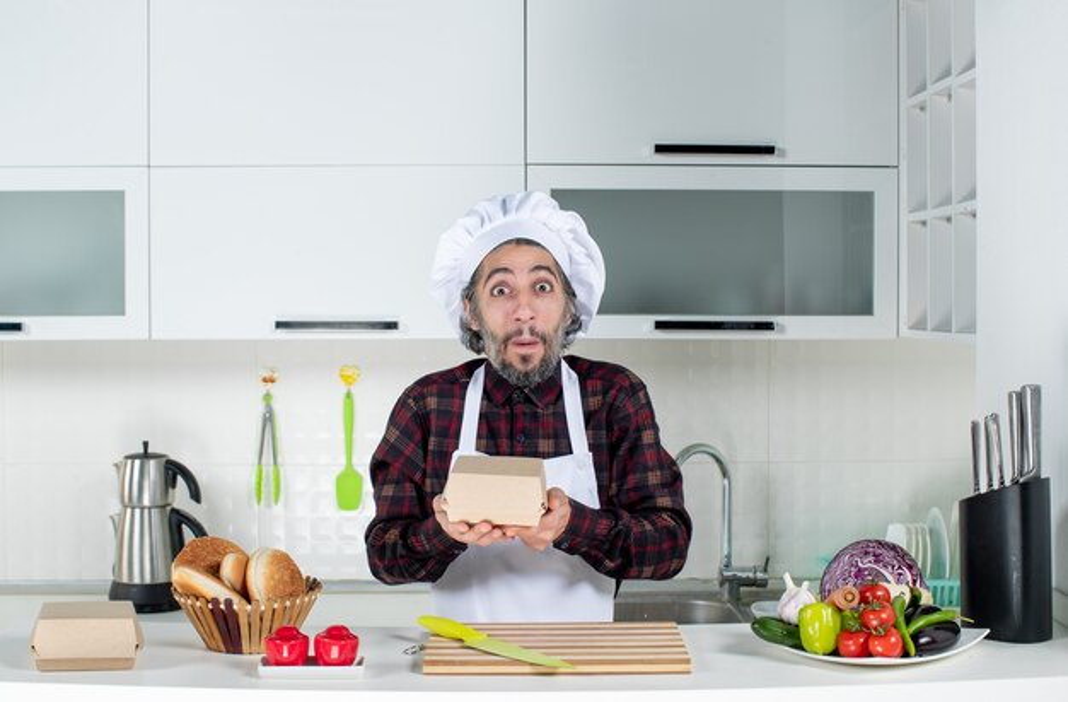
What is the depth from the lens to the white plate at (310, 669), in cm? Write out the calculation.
Opposite edges: (257, 669), (364, 668)
Physical span across the line of sight ~ 12.3 cm
Span in the image = sqrt((364 - 257)**2 + (669 - 668)**2) = 107 px
Focal length ~ 1470 px
Distance = focal length * physical span / span in the image = 1470 * 12.3 / 107 = 169.0 cm
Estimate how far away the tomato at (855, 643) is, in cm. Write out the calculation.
Opposite edges: (836, 644), (868, 644)
Physical span across the line of sight ~ 3.7 cm
Span in the image = 868 - 836 = 32 px
Distance = focal length * physical span / span in the image = 1470 * 3.7 / 32 = 170.0 cm
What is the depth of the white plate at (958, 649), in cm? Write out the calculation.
Opposite edges: (769, 646), (989, 631)
Physical span across the line of sight ~ 26.1 cm
Span in the image = sqrt((989 - 769)**2 + (646 - 631)**2) = 221 px
Distance = focal length * physical span / span in the image = 1470 * 26.1 / 221 = 173.6 cm
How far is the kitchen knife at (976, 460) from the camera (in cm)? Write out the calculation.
Opposite edges: (976, 419), (976, 493)
Physical span across the line of sight ~ 9.9 cm
Span in the image = 493 - 419 = 74 px
Distance = focal length * physical span / span in the image = 1470 * 9.9 / 74 = 196.7 cm
